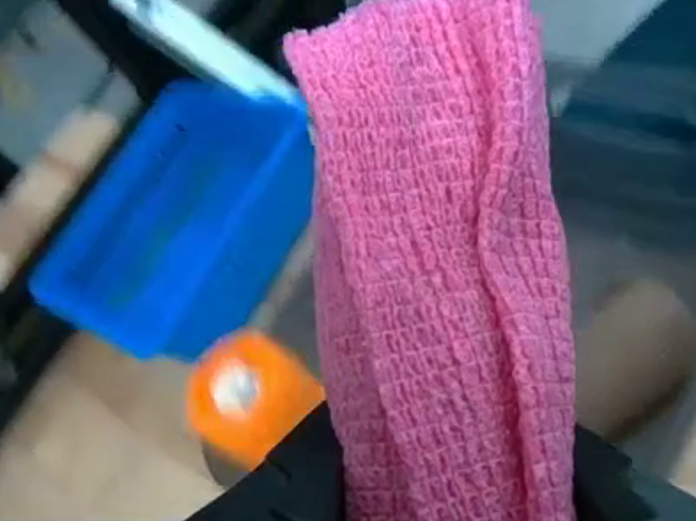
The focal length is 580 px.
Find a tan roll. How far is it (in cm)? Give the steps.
Pixel: (643, 337)
Opposite edges: (588, 323), (669, 394)
Size in pixels = √((669 - 588)² + (394 - 323)²) = 108 px
True size ≈ 5.0 cm
Distance = focal length · true size / size in pixels = 580 · 5.0 / 108 = 26.9 cm
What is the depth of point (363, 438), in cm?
7.6
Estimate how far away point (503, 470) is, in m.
0.072
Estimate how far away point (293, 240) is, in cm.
41.5
